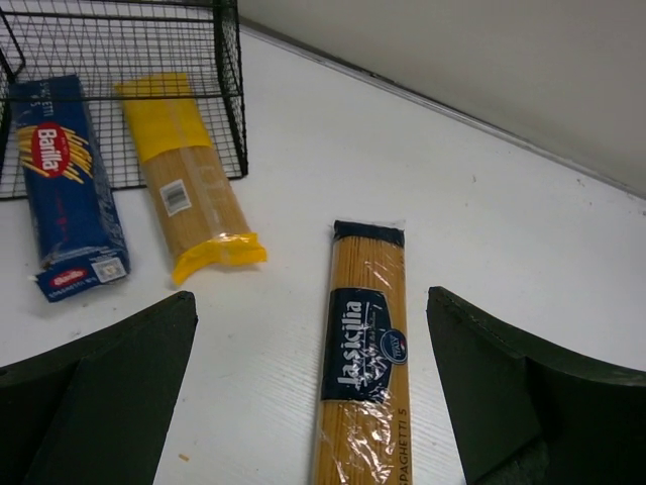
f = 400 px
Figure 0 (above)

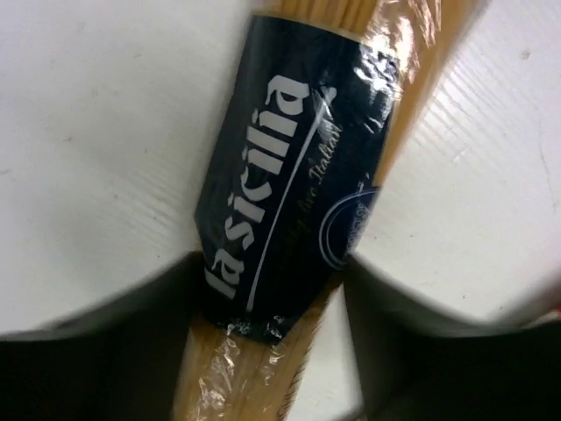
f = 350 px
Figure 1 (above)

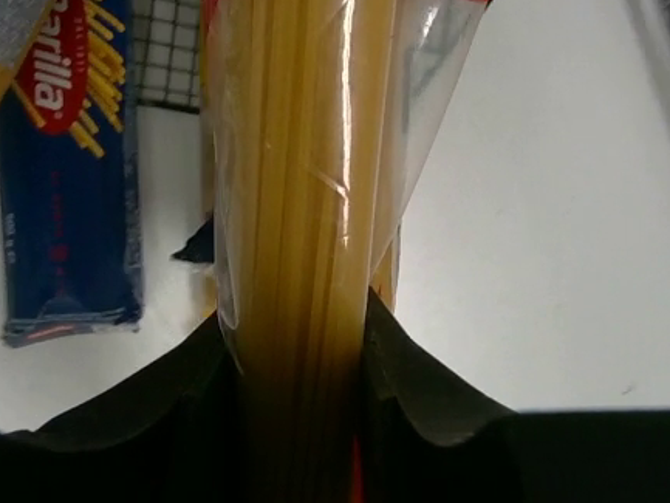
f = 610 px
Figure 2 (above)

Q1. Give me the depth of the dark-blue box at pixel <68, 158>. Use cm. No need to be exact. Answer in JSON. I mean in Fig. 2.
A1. {"result_cm": 28}

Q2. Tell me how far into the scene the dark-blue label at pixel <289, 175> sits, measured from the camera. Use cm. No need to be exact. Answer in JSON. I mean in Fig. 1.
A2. {"result_cm": 11}

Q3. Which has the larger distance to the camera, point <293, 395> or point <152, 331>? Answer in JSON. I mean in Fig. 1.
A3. {"result": "point <293, 395>"}

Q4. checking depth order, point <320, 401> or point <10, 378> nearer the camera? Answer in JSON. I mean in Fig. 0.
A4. {"result": "point <10, 378>"}

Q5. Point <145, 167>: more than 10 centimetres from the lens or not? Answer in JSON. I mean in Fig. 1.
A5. {"result": true}

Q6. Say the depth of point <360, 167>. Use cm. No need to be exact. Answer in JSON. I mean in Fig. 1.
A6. {"result_cm": 11}

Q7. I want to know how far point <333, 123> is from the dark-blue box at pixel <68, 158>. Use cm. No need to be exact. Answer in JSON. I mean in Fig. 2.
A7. {"result_cm": 23}

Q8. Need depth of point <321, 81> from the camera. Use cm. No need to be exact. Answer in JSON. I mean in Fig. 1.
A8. {"result_cm": 10}

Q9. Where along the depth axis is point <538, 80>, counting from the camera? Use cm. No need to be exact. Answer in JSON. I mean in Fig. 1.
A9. {"result_cm": 14}

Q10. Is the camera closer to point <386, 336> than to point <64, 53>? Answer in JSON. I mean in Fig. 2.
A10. {"result": true}

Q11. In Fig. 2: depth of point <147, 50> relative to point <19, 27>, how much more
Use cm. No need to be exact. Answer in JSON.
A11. {"result_cm": 11}

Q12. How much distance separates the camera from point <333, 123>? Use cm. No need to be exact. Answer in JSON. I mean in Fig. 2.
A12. {"result_cm": 9}

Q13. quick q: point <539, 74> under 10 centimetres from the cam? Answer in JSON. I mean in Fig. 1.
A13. {"result": false}

